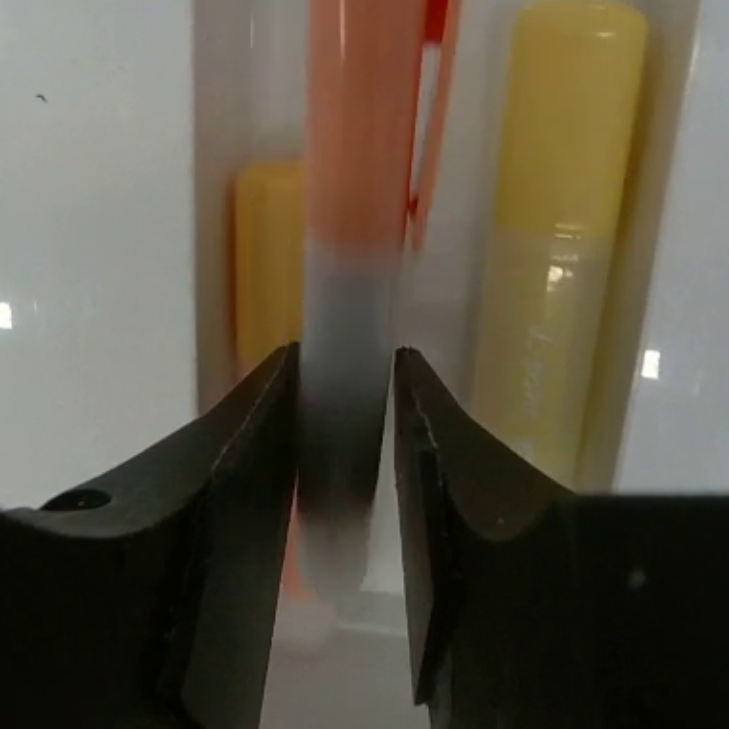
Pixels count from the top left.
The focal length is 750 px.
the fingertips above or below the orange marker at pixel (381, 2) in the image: below
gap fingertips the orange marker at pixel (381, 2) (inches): 2.8
